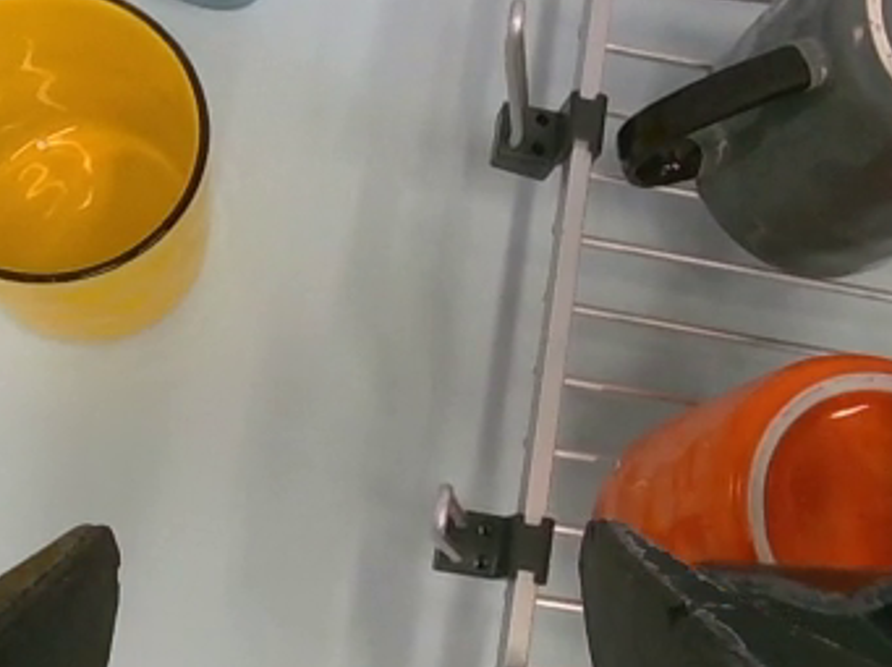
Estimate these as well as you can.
Q: To slide the yellow cup at (45, 158) away from the centre of the photo, which side of it should you push on, left or right?
A: right
Q: If only the right half of the picture were kept, would the yellow cup at (45, 158) be cropped out?
A: yes
